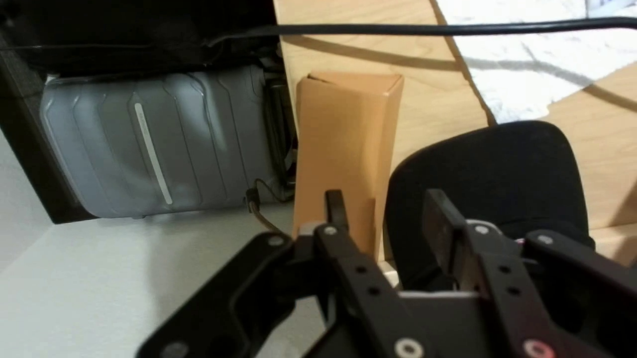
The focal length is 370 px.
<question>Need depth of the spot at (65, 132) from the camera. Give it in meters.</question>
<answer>About 0.811 meters.</answer>
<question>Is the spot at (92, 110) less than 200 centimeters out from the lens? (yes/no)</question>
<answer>Yes.</answer>
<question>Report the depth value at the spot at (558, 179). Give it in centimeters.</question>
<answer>About 27.6 centimeters.</answer>
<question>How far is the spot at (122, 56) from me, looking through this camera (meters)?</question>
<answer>About 0.735 meters.</answer>
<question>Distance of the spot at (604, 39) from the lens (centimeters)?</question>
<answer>About 25.3 centimeters.</answer>
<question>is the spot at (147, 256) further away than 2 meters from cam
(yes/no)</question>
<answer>No.</answer>
